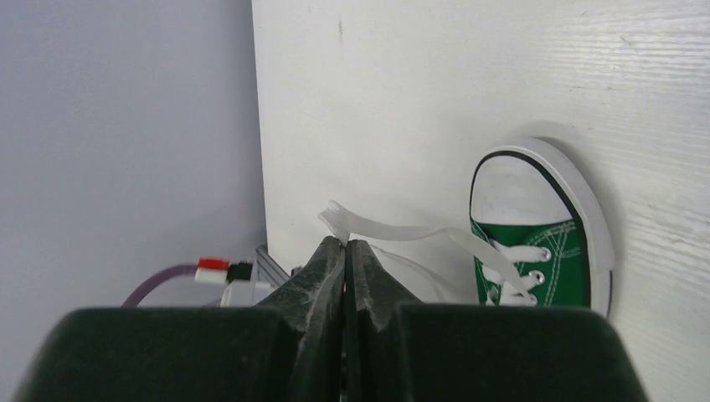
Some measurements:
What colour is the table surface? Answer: The table surface is a whitish colour.
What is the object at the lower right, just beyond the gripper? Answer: It is a sneaker with a rounded toe cap.
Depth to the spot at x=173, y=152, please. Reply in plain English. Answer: The range from the camera to the spot at x=173, y=152 is 0.653 meters.
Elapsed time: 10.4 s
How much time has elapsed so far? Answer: 10.4 seconds have elapsed.
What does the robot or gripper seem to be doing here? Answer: Handling a shoelace
